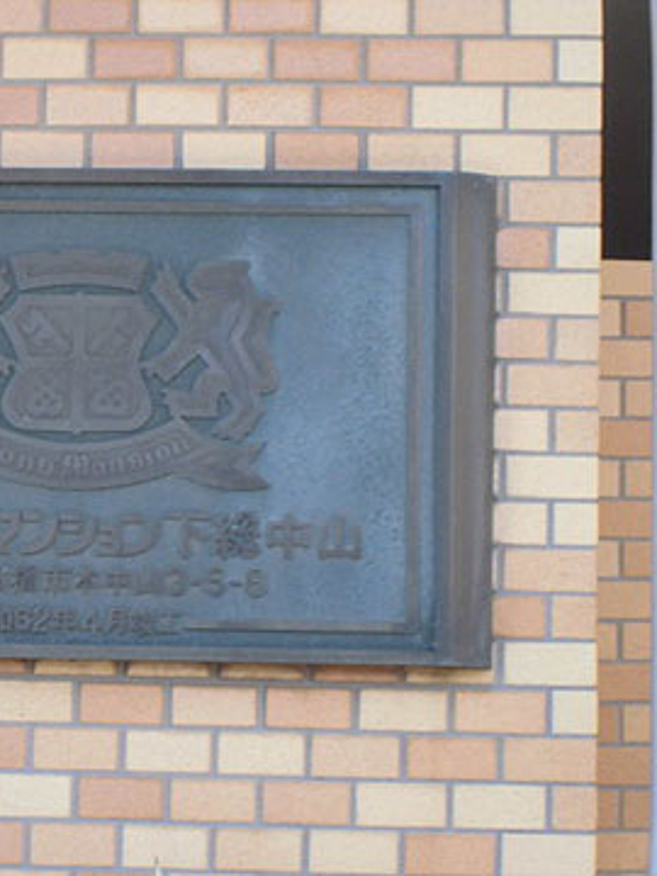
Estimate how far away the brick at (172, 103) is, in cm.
409.1
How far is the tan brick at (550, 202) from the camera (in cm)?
405.4
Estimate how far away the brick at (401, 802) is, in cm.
397.9
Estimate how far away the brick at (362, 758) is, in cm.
400.9
